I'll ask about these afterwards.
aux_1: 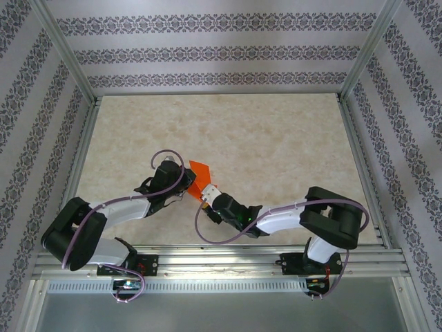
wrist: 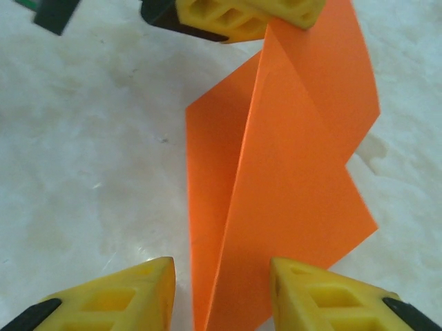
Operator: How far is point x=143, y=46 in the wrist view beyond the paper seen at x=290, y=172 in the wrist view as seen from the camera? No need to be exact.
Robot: Point x=143, y=46 in the wrist view is farther by 9 centimeters.
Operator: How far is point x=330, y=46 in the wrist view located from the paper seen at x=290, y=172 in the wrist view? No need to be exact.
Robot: Close to 7 centimeters.
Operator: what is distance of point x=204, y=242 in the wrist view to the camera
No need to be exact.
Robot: Estimated at 14 centimeters.
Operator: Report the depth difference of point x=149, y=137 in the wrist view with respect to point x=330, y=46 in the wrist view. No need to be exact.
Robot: Point x=149, y=137 in the wrist view is 3 centimeters farther back.
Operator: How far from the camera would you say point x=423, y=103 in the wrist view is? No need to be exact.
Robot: 21 centimeters from the camera.
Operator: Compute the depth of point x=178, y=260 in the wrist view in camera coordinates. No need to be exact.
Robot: The camera is 13 centimeters from point x=178, y=260 in the wrist view.
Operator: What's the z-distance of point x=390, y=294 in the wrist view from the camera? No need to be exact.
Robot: 7 centimeters or so.
